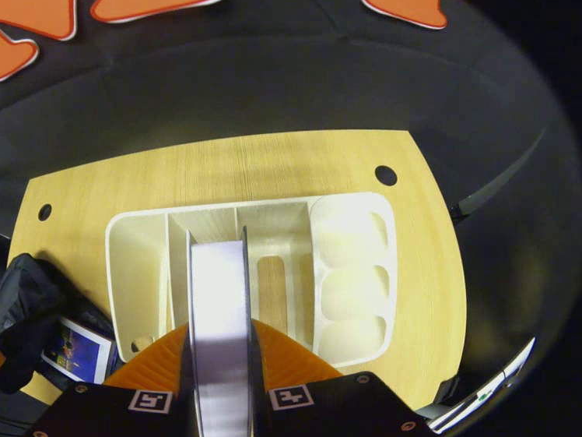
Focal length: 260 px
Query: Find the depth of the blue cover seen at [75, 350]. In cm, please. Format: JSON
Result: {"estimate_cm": 27.4}
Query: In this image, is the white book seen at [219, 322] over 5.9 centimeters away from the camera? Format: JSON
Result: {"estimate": true}
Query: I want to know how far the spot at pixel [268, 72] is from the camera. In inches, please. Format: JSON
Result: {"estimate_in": 12.3}
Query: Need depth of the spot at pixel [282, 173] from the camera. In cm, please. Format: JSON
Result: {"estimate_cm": 52.0}
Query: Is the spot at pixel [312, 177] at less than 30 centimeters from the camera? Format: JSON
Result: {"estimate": false}
